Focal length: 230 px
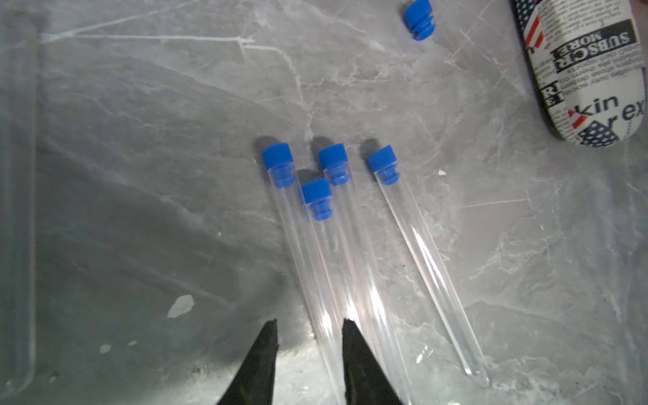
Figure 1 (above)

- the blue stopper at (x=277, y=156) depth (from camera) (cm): 11.8
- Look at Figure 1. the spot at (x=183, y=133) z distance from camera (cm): 12.0
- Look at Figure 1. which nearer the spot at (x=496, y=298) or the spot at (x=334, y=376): spot at (x=334, y=376)
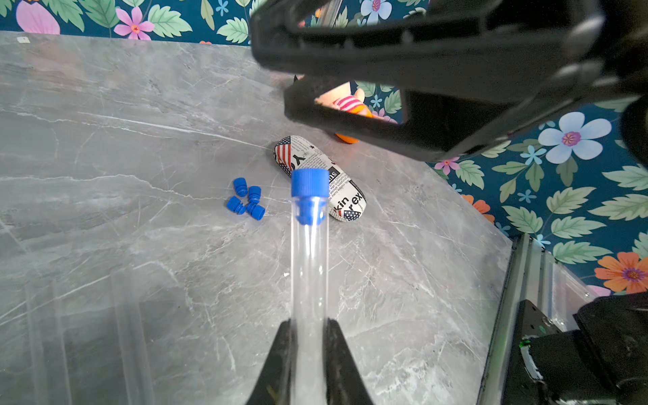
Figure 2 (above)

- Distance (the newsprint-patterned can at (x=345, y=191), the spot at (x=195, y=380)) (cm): 24.1
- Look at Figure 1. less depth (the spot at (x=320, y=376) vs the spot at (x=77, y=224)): spot at (x=77, y=224)
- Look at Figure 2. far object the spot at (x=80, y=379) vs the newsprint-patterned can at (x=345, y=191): newsprint-patterned can at (x=345, y=191)
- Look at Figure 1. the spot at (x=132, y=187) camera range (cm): 11.3
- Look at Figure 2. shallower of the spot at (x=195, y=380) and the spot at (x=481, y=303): spot at (x=195, y=380)
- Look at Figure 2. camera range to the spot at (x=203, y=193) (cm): 27.4
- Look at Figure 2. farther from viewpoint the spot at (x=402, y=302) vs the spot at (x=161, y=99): spot at (x=161, y=99)
